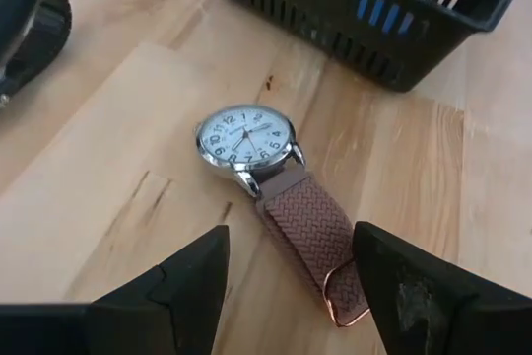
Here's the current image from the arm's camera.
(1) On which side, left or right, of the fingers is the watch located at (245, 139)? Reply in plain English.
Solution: For alignment with the watch located at (245, 139), the direction of travel is left.
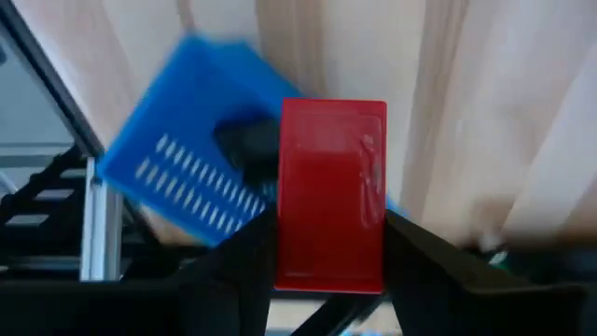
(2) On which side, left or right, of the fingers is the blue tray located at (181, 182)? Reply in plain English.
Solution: For alignment with the blue tray located at (181, 182), the direction of travel is left.
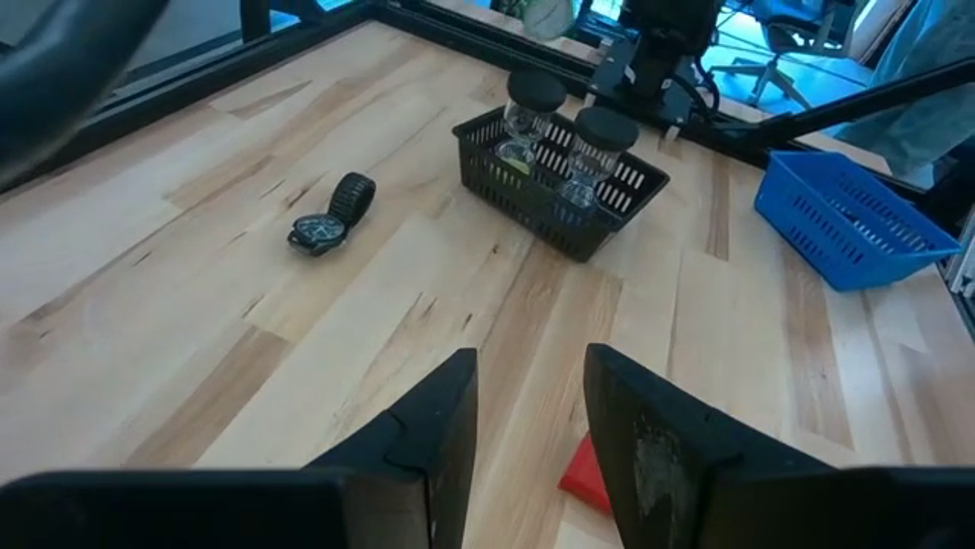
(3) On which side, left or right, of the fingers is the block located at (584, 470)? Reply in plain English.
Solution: For alignment with the block located at (584, 470), the direction of travel is right.
